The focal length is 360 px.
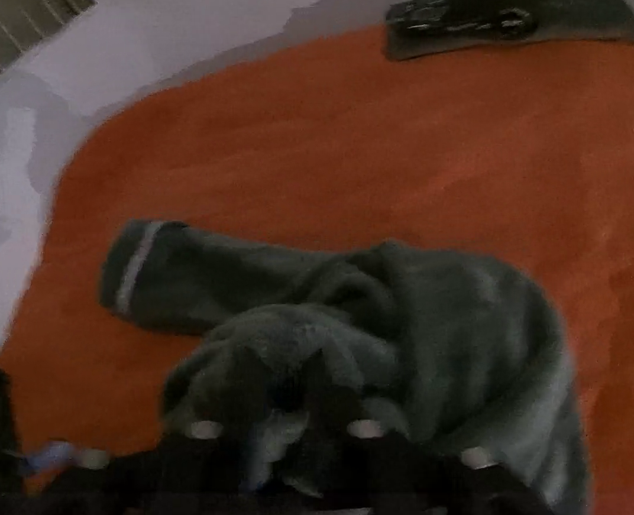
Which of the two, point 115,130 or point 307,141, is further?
point 115,130

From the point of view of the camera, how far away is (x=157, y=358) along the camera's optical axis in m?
0.41

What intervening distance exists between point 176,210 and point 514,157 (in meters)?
0.51

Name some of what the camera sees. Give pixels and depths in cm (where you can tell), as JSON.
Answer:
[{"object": "orange bed cover", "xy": [493, 172], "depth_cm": 39.6}, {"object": "dark green sweater", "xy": [452, 314]}]

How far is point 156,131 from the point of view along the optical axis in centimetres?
81.1

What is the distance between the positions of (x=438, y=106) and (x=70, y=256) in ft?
2.58

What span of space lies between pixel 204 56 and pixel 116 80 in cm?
33.2

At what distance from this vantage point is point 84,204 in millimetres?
756

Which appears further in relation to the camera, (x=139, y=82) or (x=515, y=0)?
(x=139, y=82)

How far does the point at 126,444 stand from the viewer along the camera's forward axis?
1.148 feet

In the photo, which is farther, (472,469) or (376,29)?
(376,29)

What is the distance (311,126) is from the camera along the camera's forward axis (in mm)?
553

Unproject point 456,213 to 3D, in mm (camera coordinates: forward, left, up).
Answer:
(389, -159, 50)

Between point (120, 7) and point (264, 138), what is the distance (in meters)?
0.93

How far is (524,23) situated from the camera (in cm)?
46.8

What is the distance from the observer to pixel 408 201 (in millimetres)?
418

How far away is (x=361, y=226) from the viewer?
418 mm

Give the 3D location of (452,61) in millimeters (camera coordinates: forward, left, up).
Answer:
(521, -235, 328)
